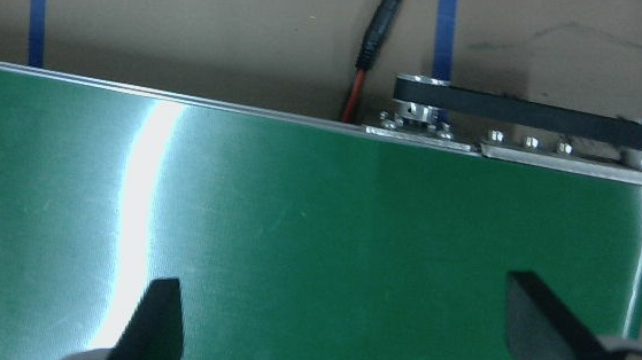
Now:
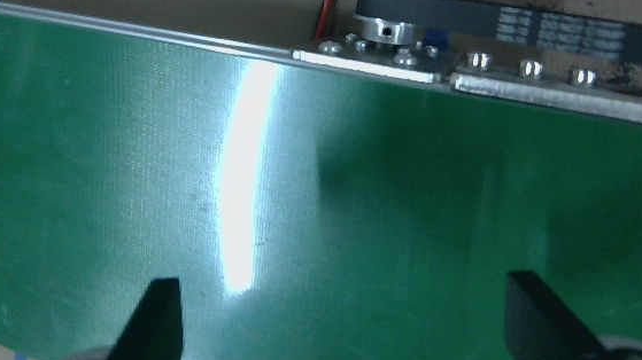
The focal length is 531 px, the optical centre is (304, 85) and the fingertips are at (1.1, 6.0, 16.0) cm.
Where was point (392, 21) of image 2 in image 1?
[422, 104]
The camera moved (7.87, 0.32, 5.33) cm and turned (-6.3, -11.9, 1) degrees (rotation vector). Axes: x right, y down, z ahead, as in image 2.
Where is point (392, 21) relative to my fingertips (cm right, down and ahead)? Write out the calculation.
Match in image 1: (422, 104)
Lens distortion: small
With the camera's turn undone = (422, 104) rotated by (6.3, 11.9, -1) degrees = (546, 41)
Shift in x = 546 - 392 = 154 px
Pixels from centre = 546 - 304 = 242 px
Depth = (focal length * move right - pixels from centre * move ahead) / shift = (531 * 7.87 - 242 * 5.33) / 154 = (4178.97 - 1289.86) / 154 = 2889.11 / 154 = 18.8 cm
Right of the camera = (x - centre x) * depth / focal length = (392 - 304) * 18.8 / 531 = 3.1 cm
Down from the camera = (y - centre y) * depth / focal length = (21 - 85) * 18.8 / 531 = -2.3 cm
Offset = (right, down, depth) - fingertips = (3.1, -2.3, 18.8) - (1.1, 6.0, 16.0) = (2.0, -8.3, 2.8) cm
Between the fingers? no
